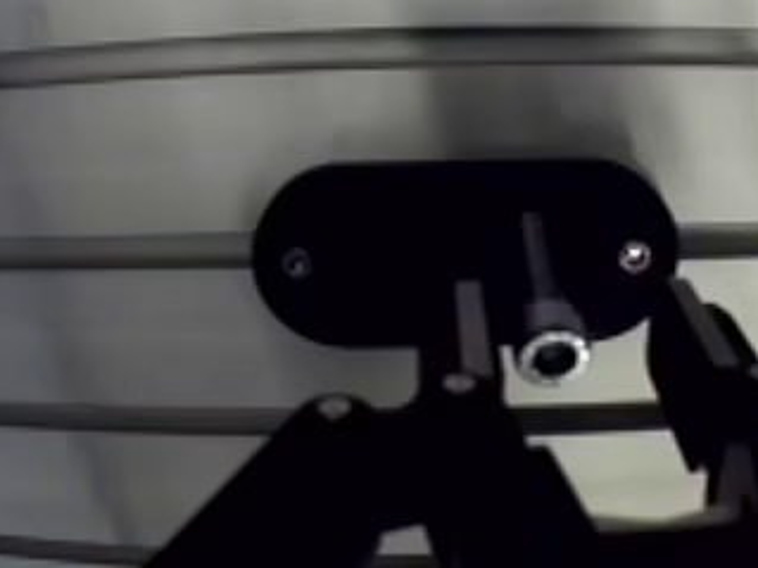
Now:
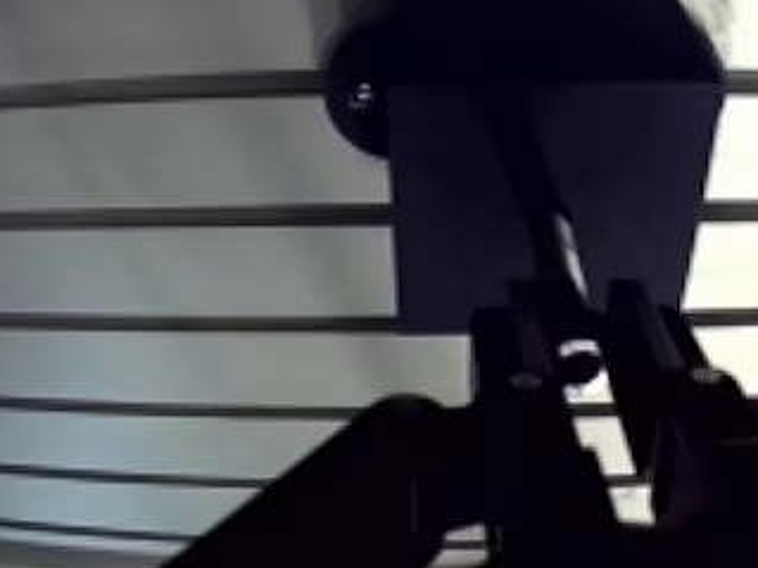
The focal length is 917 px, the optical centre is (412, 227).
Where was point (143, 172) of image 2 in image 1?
out of view
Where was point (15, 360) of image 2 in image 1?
out of view
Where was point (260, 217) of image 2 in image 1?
out of view
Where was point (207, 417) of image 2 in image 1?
out of view
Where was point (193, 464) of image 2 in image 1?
out of view
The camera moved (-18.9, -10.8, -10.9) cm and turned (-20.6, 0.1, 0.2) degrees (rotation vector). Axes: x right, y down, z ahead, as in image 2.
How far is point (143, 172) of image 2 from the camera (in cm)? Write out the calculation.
Match in image 1: out of view, so can't triangulate
Depth by eye ≈ 29.1 cm
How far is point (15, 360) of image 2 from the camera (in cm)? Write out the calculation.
Match in image 1: out of view, so can't triangulate
Depth by eye ≈ 35.0 cm
